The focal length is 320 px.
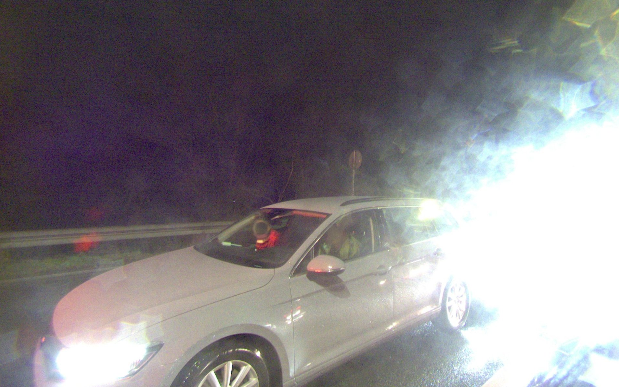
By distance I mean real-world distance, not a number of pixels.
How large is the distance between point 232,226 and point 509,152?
3233 centimetres

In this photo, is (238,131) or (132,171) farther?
(238,131)

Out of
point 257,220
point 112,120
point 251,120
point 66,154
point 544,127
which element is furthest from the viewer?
point 66,154

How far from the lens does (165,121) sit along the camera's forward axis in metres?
14.8

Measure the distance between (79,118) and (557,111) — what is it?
50.8 meters

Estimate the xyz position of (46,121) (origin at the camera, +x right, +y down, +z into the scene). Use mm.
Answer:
(-17193, -4486, 20824)

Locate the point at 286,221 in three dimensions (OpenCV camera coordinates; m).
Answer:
(-0.24, 0.28, 3.39)

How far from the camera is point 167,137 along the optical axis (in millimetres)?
15364

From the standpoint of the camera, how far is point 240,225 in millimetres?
3583

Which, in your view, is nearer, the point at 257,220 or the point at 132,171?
the point at 257,220

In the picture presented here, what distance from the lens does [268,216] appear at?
3.34 m

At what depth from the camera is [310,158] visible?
16421mm

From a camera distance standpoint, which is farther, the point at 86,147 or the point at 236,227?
the point at 86,147

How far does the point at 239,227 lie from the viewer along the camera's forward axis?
11.6 feet

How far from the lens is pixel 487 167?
101 ft

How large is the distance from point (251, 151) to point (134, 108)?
21.8 ft

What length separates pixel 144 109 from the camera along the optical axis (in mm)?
14032

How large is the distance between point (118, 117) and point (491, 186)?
31.0 meters

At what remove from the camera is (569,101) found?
4113cm

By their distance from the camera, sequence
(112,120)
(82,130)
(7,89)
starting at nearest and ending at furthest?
(7,89)
(82,130)
(112,120)

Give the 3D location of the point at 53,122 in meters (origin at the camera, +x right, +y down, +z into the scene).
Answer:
(-16.80, -4.45, 20.88)

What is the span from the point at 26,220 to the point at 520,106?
185 feet

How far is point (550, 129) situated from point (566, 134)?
5.04 feet
